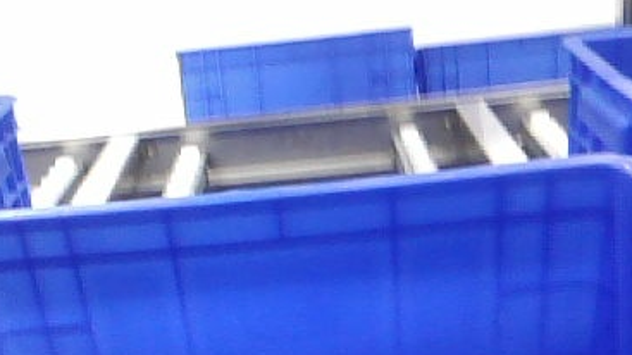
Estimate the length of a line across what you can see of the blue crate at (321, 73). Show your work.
True span ≈ 42.8 cm
Opposite edges: (184, 87), (412, 64)
Span in pixels = sqrt((412 - 184)^2 + (87 - 64)^2) = 229 px
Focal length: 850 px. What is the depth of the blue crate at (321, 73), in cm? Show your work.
Depth = focal length * true span / span in pixels = 850 * 42.8 / 229 = 158.9 cm
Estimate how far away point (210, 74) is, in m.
1.596
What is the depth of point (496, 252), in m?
0.532
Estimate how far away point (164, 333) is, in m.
0.563
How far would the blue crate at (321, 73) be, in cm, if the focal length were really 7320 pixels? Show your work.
Depth = focal length * true span / span in pixels = 7320 * 42.8 / 229 = 1368.1 cm
